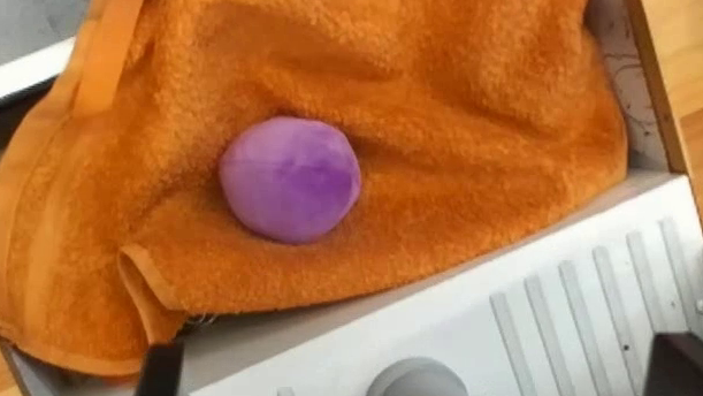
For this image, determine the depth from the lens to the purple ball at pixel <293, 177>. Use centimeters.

39.2 cm

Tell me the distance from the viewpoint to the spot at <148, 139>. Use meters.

0.379 m

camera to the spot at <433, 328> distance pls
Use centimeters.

39.0 cm

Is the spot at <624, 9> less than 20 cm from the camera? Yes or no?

no

